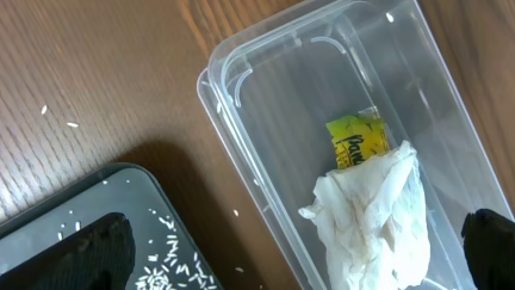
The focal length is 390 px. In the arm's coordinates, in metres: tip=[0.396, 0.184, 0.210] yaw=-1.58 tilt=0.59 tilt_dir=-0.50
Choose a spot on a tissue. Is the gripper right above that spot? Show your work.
Tissue: pixel (366, 213)
Where the gripper would land: (209, 152)
Offset right in the image ≈ 0.115 m
Offset up in the image ≈ -0.044 m
Image right, in the arm's axes = (cos(yaw), sin(yaw)) = (cos(-1.58), sin(-1.58)) = (-0.009, -1.000)
Image up, in the arm's axes = (-sin(yaw), cos(yaw)) = (1.000, -0.009)
Move = offset right × image right + offset up × image up = 0.115 × (-0.009, -1.000) + (-0.044) × (1.000, -0.009) = (-0.045, -0.115) m
Goal = tip + move = (0.396, 0.184) + (-0.045, -0.115) = (0.351, 0.069) m
Distance to move = √((-0.045)² + (-0.115)²) = 0.123 m
Lined up (within 0.02 m)? 0.123 ≥ 0.02, so no
